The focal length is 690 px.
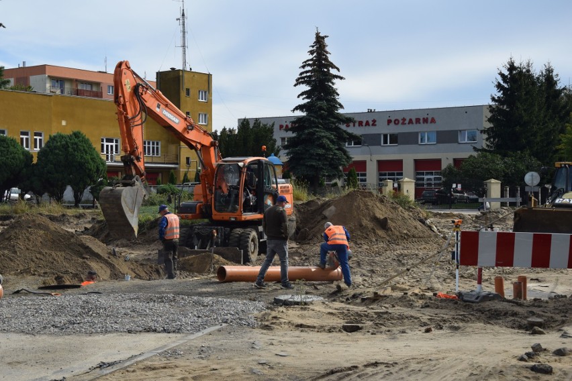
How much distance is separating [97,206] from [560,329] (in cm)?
3637

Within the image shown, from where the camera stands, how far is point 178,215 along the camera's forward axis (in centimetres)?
2000

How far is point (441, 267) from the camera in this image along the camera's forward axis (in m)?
17.2

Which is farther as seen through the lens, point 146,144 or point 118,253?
point 146,144

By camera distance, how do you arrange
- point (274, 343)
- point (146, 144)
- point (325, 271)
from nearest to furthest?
point (274, 343) < point (325, 271) < point (146, 144)

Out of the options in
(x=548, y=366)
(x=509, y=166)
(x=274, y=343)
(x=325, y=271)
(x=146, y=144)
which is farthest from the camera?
(x=146, y=144)

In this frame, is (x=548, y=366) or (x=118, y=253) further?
(x=118, y=253)

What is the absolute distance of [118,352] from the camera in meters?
7.91

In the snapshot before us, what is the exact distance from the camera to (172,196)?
39.0 metres

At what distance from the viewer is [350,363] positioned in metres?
7.12

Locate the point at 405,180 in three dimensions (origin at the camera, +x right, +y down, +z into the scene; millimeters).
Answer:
(6843, -559, 39906)

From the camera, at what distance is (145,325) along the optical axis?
30.5 feet

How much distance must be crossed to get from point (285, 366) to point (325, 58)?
128 ft

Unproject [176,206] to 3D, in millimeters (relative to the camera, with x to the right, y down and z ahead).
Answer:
(-3785, 547, 24109)

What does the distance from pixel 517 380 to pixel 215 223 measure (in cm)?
1374

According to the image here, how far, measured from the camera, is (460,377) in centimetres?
654

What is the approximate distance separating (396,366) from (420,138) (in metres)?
61.1

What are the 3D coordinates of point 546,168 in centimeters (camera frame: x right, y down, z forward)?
(650, -55, 1736)

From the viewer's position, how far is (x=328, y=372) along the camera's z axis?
680cm

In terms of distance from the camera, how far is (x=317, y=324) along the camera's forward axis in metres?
9.33

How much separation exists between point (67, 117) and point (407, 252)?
40116 mm

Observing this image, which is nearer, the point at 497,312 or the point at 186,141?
the point at 497,312

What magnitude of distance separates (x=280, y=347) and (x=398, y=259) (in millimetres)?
11961
